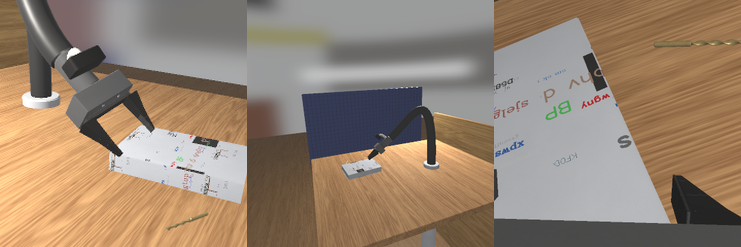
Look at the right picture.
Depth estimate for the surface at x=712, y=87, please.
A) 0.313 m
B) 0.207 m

B)

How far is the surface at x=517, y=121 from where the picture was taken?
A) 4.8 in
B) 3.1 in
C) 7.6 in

C)

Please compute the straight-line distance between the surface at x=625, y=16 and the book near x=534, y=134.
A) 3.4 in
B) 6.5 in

B)

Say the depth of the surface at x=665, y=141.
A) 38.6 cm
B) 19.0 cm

B)

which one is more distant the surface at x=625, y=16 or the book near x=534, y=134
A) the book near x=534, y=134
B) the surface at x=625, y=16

B)

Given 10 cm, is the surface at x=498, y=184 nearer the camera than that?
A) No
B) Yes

A)

